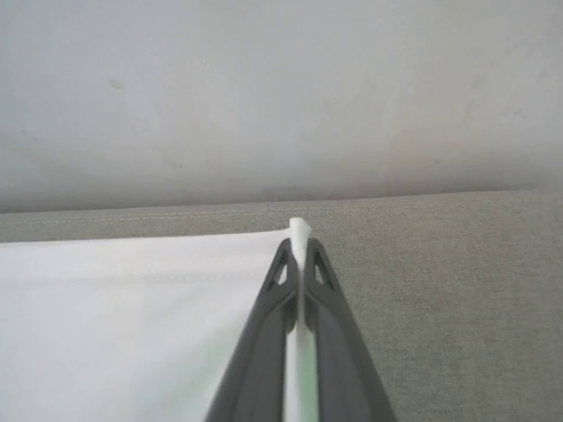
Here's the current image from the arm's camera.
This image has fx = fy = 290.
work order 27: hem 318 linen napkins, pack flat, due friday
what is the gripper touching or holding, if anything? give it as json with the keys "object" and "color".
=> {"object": "cloth", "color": "white"}
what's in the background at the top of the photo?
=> there's a plain pale surface with a few faint marks, like a wall.
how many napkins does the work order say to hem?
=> it says to hem 318 linen napkins.
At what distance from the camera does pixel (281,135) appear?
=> The camera is 258mm from pixel (281,135).
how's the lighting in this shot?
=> soft and fairly even
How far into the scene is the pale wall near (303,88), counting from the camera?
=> It's about 208mm away.
